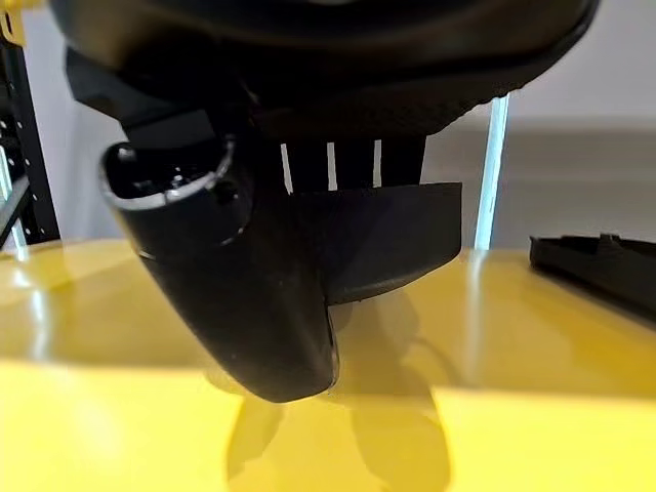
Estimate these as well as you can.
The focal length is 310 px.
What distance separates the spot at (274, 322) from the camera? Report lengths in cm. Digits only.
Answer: 6.1
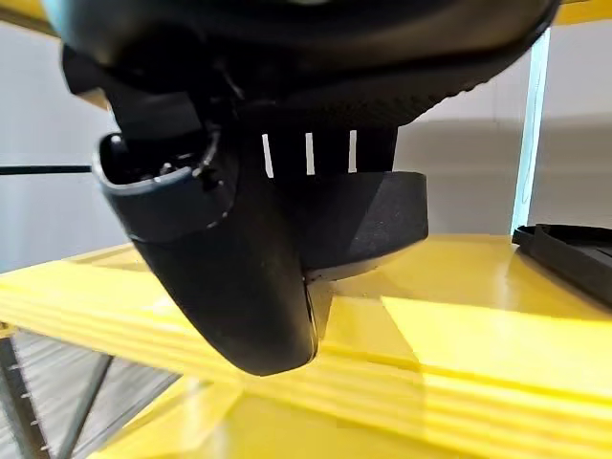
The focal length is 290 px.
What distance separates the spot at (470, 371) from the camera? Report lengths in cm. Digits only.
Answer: 11.1
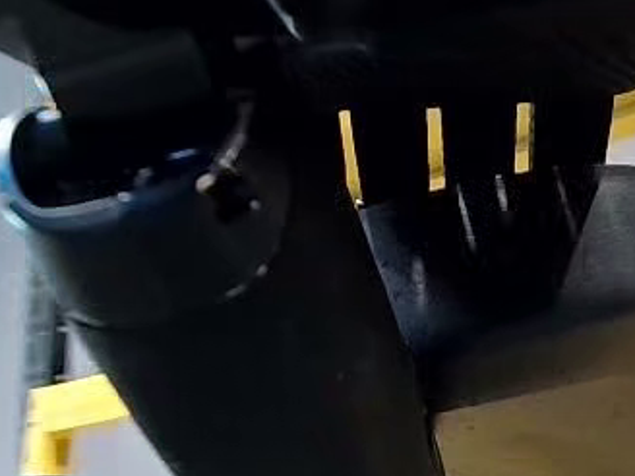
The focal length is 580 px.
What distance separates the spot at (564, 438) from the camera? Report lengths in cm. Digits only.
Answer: 9.3
